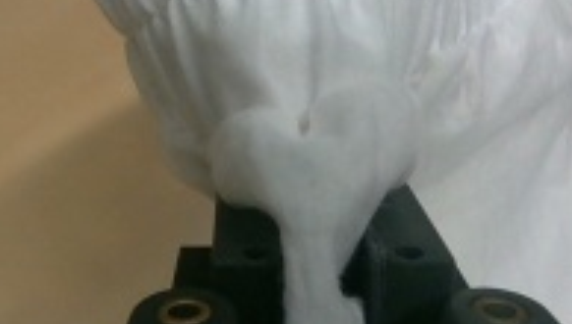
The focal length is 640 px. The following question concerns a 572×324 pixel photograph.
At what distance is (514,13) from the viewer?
0.474 feet

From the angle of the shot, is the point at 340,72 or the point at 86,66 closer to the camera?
the point at 340,72

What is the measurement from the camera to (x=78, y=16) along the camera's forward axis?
11.26 inches

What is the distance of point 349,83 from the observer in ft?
0.314

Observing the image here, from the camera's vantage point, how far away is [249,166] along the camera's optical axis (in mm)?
90

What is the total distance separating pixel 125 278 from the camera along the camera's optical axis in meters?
0.214

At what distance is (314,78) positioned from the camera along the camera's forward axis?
0.095m

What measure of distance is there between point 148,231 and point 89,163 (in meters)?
0.039

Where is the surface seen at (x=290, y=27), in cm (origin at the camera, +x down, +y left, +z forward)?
(-1.9, 0.0, 9.3)

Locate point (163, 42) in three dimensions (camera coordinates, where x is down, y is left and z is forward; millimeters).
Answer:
(-18, 18, 95)

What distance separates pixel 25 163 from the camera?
0.783 ft

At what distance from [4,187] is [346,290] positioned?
185 millimetres

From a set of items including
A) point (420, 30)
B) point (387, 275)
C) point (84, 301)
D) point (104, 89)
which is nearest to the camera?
point (387, 275)

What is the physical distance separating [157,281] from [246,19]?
14.3 centimetres

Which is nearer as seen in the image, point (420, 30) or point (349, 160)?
point (349, 160)

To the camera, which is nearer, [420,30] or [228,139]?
[228,139]

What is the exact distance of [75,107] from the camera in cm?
25.6

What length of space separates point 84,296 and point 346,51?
0.150 metres

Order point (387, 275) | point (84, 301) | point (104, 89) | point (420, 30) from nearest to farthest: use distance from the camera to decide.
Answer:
point (387, 275) → point (420, 30) → point (84, 301) → point (104, 89)

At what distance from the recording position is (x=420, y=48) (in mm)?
120

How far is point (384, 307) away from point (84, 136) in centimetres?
19.3

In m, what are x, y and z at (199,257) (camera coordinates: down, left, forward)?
(0.014, 0.012, 0.090)

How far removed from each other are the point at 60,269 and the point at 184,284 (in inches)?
5.76
